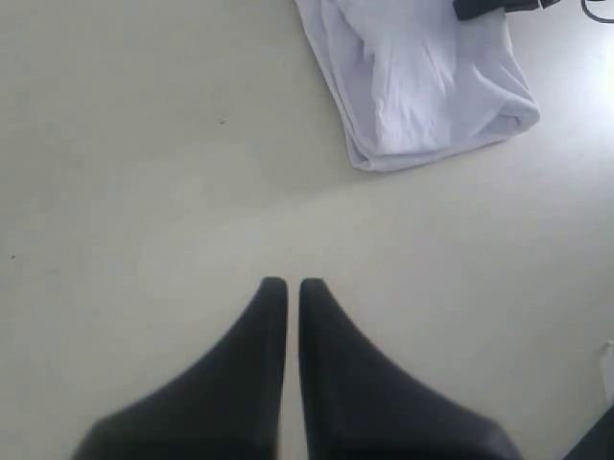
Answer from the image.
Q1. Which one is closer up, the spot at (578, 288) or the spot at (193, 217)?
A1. The spot at (193, 217).

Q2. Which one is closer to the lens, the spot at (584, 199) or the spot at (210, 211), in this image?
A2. The spot at (210, 211).

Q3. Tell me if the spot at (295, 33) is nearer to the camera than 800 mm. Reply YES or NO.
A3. YES.

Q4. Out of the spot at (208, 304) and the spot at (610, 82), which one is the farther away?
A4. The spot at (610, 82).

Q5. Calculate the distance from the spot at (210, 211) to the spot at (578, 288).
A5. About 358 mm.

